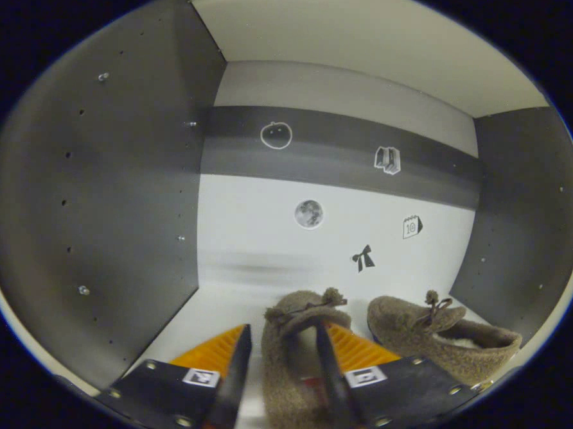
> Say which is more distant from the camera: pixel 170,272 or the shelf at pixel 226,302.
The shelf at pixel 226,302.
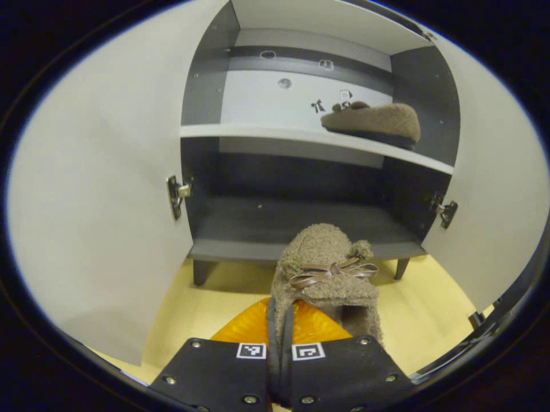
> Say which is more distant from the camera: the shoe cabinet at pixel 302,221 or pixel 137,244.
The shoe cabinet at pixel 302,221.
